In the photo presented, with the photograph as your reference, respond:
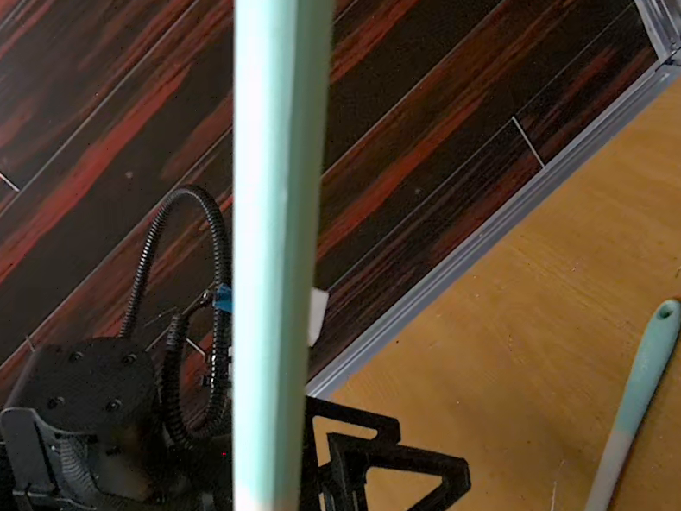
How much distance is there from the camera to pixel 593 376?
1.609ft

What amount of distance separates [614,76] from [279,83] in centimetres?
76.9

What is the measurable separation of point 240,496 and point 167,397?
206 millimetres

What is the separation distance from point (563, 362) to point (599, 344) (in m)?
0.03

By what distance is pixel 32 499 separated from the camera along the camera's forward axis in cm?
25.6

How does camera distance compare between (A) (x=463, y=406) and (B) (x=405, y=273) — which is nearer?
(A) (x=463, y=406)

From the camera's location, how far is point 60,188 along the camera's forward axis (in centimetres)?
57.9

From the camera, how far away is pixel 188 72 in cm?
57.6

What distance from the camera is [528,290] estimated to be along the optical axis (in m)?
0.59

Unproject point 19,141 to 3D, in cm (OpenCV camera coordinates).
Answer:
(-33.1, -10.9, 54.8)

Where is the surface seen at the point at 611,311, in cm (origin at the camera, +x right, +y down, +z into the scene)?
(21.5, 4.2, 52.0)

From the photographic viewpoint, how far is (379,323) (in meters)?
0.75

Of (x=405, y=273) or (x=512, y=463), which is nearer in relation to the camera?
(x=512, y=463)

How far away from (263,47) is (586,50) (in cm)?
73.8

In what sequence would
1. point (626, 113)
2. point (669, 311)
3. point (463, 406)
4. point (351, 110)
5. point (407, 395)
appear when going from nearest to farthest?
1. point (669, 311)
2. point (463, 406)
3. point (407, 395)
4. point (351, 110)
5. point (626, 113)

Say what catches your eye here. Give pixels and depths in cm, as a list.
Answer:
- held skimmer [267,181]: 5.8 cm

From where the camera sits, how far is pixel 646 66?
739 millimetres

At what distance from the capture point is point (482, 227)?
2.455 feet
